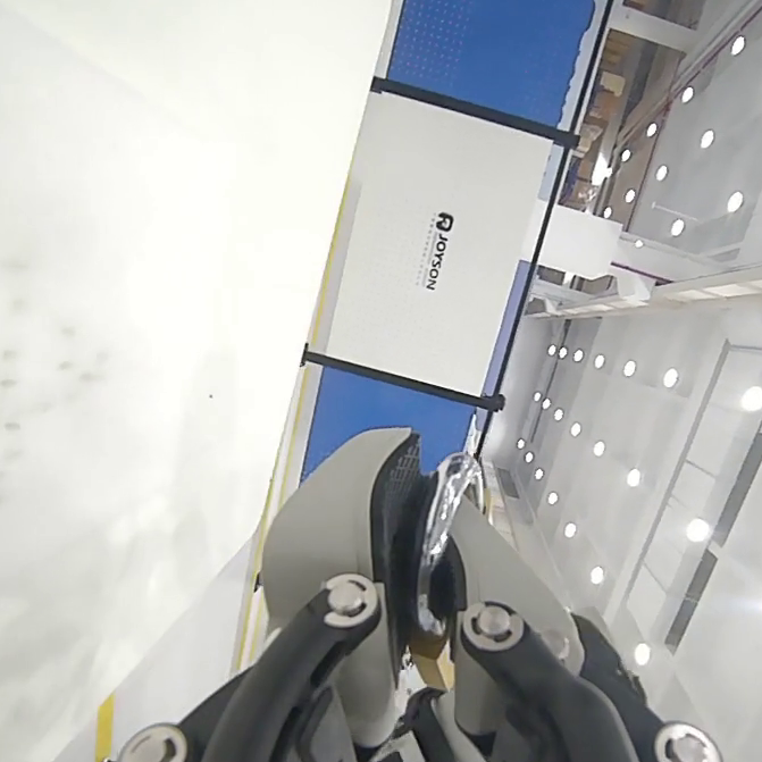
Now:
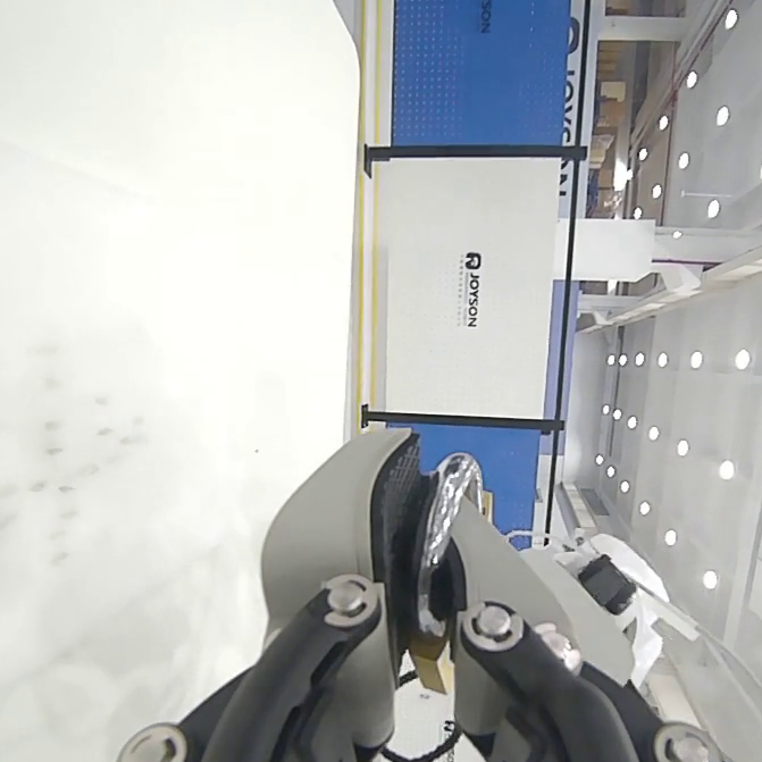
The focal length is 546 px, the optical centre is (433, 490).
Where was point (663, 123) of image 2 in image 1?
[651, 130]
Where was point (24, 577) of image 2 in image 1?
out of view
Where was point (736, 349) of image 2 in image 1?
[667, 366]
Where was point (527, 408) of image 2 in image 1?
[467, 382]
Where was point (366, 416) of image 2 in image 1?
[305, 356]
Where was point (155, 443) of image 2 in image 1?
[115, 382]
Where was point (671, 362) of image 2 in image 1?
[606, 366]
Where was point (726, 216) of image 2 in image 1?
[687, 237]
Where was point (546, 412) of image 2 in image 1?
[485, 390]
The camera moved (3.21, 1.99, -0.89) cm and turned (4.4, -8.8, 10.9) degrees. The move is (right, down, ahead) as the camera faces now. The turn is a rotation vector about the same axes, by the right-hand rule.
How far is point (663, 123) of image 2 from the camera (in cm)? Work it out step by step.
In image 1: (651, 130)
Lens distortion: too large to triangulate
Estimated depth ≈ 1100.8 cm
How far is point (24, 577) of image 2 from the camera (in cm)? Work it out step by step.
In image 1: out of view, so can't triangulate
Estimated depth ≈ 21.1 cm
